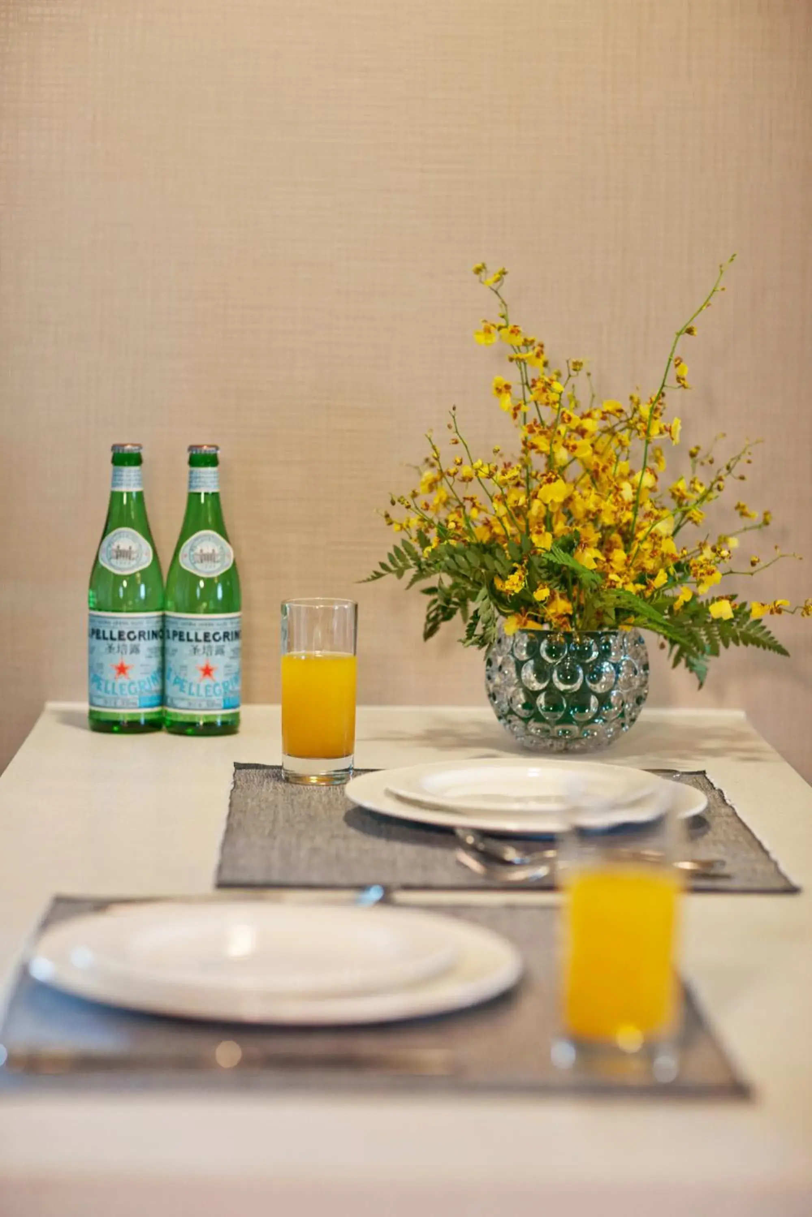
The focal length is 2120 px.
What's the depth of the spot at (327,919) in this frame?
1.27 meters

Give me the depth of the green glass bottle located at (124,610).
2.02 meters

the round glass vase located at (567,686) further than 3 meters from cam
no

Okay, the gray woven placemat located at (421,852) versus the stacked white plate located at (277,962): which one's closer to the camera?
the stacked white plate

